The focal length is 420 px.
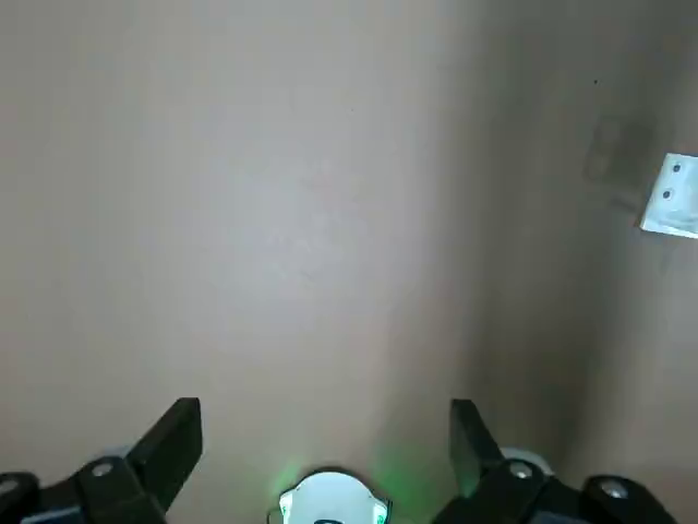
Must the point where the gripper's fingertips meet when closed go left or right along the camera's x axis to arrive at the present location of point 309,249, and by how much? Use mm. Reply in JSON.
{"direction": "left", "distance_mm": 51}

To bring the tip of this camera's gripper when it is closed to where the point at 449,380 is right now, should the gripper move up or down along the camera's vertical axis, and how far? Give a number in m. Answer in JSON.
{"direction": "down", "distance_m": 0.125}

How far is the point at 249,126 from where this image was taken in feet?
1.832

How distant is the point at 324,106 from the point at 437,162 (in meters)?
0.164

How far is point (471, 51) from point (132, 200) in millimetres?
497

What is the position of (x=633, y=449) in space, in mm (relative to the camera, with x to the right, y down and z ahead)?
(455, 292, 676)

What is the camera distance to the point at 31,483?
94mm

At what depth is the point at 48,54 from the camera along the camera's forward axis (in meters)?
0.546

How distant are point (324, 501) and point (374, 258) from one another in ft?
1.331

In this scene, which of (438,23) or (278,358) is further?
(278,358)

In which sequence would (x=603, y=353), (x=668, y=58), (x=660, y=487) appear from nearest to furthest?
1. (x=668, y=58)
2. (x=603, y=353)
3. (x=660, y=487)

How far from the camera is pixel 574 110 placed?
1.727ft

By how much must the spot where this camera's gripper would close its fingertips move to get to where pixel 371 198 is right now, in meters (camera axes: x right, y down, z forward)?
(0.036, -0.146, 0.422)

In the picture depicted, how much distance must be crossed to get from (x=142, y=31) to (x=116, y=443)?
2.182ft

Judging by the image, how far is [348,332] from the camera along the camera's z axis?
0.644 m

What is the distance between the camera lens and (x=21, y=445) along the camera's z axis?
75.9 centimetres

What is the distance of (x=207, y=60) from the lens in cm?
53.6

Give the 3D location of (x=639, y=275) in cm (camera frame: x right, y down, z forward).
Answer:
(40.4, 1.1, 58.7)

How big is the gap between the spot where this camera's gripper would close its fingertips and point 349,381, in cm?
53.1

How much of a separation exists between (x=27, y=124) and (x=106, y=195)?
0.135m

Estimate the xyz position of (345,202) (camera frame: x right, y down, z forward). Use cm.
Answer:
(-0.8, -9.0, 58.2)

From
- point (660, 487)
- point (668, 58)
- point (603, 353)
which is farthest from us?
point (660, 487)

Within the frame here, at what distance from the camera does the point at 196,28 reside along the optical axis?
525mm

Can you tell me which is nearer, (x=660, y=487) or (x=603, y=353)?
(x=603, y=353)

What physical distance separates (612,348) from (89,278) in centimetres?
79.6

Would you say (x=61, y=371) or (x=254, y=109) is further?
(x=61, y=371)

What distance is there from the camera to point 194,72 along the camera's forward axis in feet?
1.778
